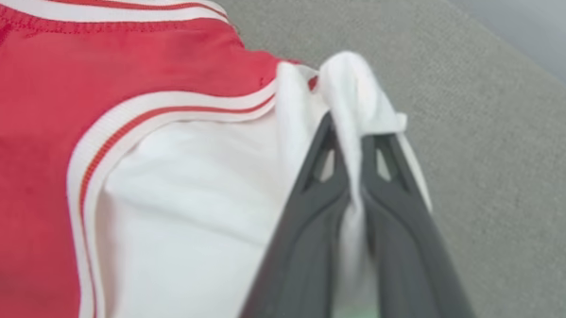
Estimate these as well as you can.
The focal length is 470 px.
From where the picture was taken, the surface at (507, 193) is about 28.3 cm away.
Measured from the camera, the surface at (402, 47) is 30.9 cm away.
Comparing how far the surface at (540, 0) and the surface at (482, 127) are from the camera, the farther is the surface at (540, 0).
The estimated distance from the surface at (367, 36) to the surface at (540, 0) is 27.0 cm.
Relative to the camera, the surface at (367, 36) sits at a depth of 30.7 cm.
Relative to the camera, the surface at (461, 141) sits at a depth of 29.1 cm.
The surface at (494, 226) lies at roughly 27.5 cm from the camera.
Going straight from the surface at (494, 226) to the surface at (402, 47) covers 13.3 cm.
